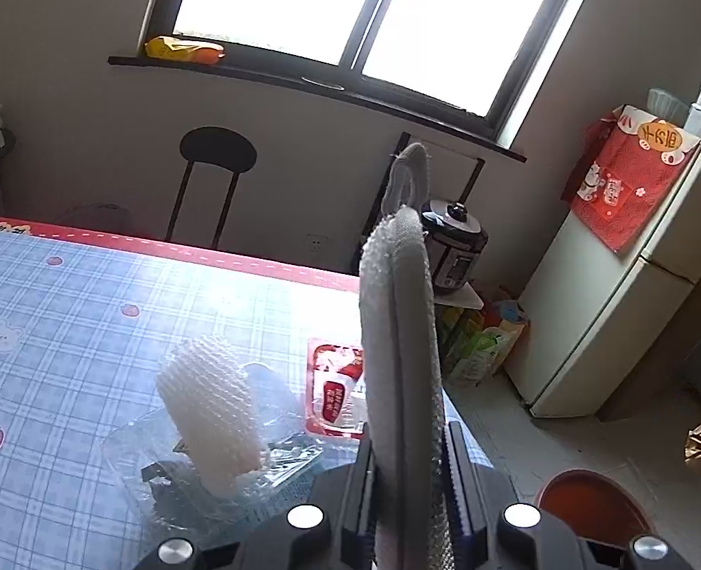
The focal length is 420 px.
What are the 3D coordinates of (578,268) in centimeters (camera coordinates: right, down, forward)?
(91.3, -8.4, 153.5)

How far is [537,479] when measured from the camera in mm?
1386

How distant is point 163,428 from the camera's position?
12.57 inches

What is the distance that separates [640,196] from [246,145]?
1354 millimetres

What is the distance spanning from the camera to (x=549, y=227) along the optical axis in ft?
5.95

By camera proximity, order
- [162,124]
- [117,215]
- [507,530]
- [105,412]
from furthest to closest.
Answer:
[117,215]
[162,124]
[105,412]
[507,530]

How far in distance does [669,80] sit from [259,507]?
2266 millimetres

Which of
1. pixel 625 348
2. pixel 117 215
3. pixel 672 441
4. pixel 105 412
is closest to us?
pixel 105 412

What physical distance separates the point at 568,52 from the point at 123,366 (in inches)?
69.02

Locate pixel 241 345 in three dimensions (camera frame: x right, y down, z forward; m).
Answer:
(-0.139, 0.073, 0.519)

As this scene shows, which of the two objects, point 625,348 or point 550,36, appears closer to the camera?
point 550,36

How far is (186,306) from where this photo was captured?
545 millimetres

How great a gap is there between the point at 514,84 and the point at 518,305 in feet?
3.31

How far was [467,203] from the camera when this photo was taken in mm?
1679

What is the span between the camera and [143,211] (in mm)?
1362

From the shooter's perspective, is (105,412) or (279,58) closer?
(105,412)

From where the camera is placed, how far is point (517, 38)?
144.8cm

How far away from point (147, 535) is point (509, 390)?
1781 millimetres

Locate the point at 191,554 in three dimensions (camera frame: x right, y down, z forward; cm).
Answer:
(-3.1, 4.7, 6.1)

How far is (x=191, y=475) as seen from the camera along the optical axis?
305 millimetres

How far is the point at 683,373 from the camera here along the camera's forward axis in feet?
8.02

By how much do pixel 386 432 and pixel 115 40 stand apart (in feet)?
4.68

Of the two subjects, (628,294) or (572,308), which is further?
(572,308)
